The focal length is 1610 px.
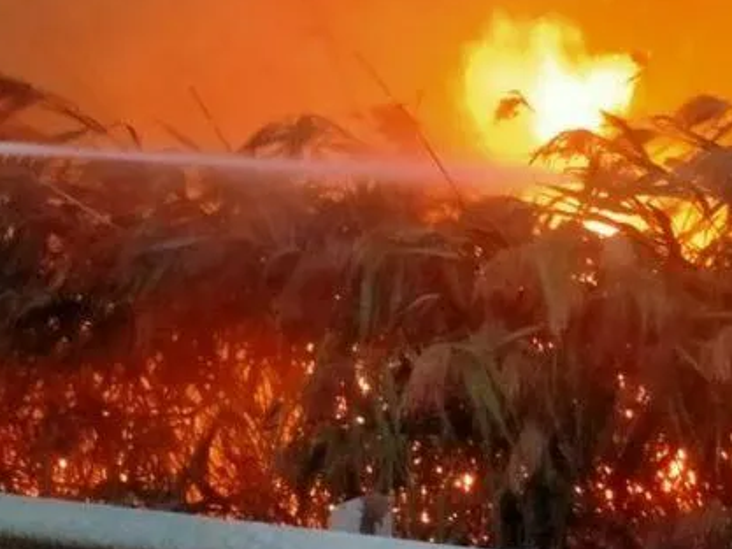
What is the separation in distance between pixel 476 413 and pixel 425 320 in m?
0.40

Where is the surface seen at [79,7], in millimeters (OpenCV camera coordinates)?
(-1147, -1072, 6472)

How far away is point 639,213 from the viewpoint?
142 inches

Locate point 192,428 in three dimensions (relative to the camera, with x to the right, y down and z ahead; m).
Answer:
(-0.41, 0.36, 3.89)

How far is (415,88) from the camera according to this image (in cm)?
607

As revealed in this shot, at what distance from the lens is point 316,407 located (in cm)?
356

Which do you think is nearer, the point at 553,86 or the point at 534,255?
the point at 534,255

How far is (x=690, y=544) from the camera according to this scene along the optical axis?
3157 mm

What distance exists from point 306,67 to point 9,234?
2.35 m

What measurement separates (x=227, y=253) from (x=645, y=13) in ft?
9.67

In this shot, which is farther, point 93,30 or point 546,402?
point 93,30

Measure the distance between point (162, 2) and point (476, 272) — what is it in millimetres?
3194

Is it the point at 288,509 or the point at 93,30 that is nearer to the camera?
the point at 288,509

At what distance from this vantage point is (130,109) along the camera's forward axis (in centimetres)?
619

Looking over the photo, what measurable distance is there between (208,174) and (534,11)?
2.36 metres

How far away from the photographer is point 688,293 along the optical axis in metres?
3.50

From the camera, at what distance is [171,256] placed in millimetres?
3880

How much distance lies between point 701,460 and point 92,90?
3.63 metres

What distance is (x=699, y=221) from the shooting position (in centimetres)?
361

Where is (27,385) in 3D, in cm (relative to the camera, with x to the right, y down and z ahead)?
(-83, 27, 405)

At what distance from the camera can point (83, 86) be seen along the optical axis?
6291 mm
